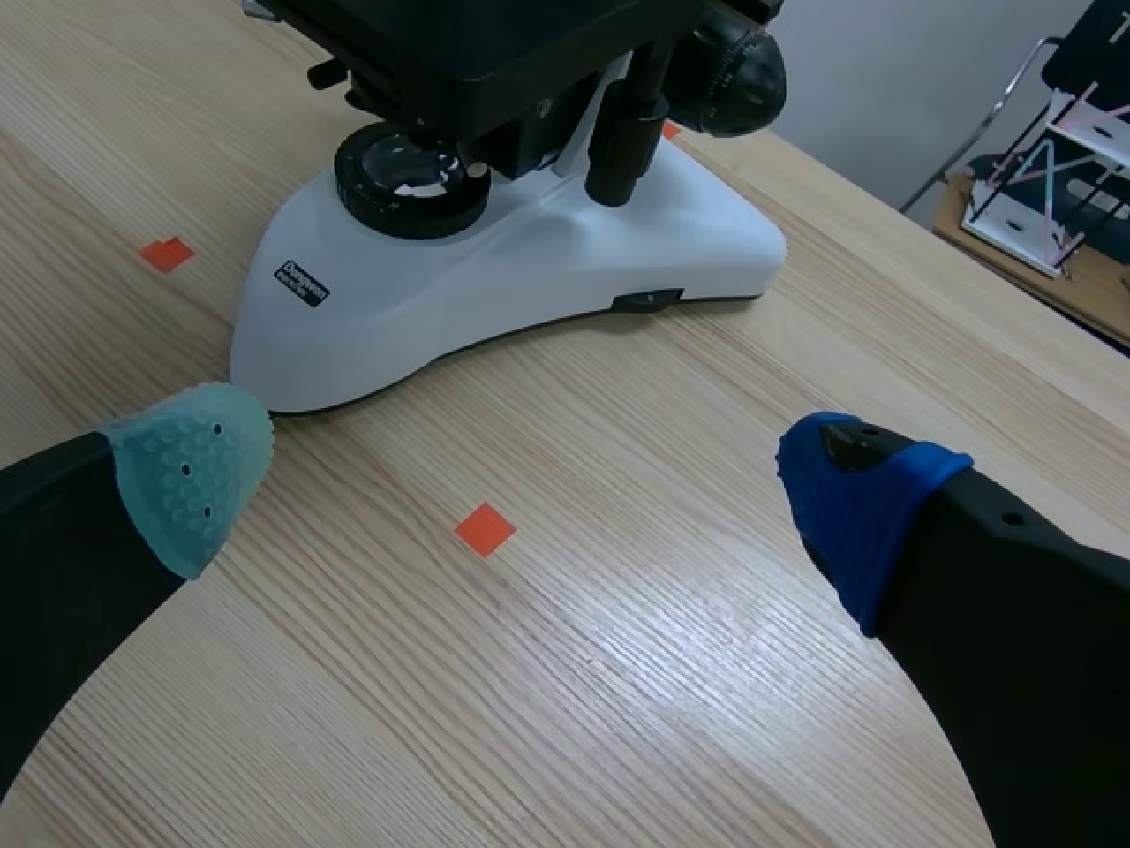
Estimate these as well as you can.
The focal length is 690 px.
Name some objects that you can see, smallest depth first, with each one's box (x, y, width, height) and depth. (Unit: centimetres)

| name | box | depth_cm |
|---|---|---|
| white microscope | [230, 0, 556, 413] | 28.7 |
| orange square sticker | [456, 504, 60, 54] | 30.3 |
| orange square sticker | [139, 237, 55, 37] | 34.3 |

